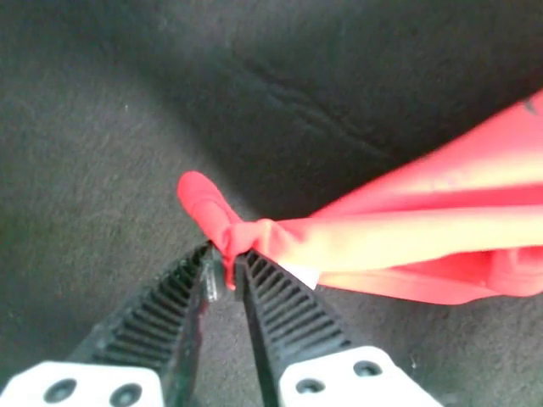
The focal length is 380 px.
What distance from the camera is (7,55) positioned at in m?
0.197

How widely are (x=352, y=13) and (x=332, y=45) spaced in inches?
0.61

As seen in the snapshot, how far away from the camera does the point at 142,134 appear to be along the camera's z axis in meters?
0.188

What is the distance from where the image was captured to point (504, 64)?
0.511ft

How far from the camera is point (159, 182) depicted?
0.617 ft

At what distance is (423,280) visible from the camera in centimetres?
15.6

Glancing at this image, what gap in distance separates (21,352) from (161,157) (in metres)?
0.132

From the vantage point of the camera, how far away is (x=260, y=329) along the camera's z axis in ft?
0.283

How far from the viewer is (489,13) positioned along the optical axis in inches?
6.08

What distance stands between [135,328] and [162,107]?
0.128m

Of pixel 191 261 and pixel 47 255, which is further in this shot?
pixel 47 255

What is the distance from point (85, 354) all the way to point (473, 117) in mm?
161

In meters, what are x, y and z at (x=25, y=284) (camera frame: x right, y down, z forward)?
(-0.130, 0.042, 0.203)

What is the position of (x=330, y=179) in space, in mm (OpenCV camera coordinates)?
(27, -11, 172)

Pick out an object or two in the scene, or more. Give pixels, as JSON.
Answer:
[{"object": "red shirt", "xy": [255, 237]}]

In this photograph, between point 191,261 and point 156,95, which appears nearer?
point 191,261

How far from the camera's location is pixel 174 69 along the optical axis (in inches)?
7.21

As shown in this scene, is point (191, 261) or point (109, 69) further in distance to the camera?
point (109, 69)
